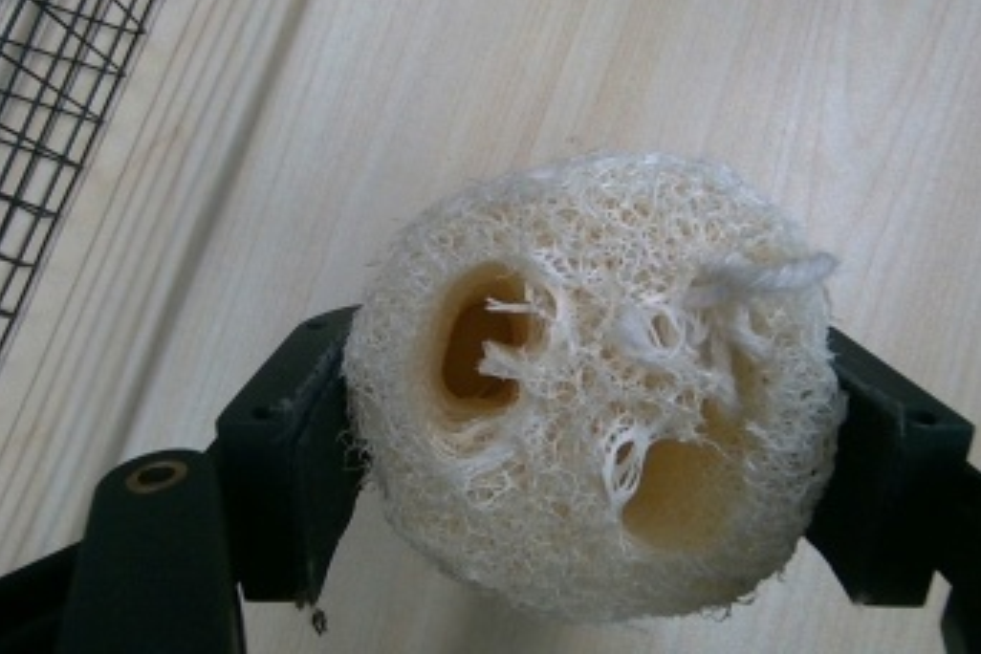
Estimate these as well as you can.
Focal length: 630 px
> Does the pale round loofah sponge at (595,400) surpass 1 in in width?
Yep
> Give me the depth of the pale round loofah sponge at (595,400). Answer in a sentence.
The distance between the lens and the pale round loofah sponge at (595,400) is 0.071 m.
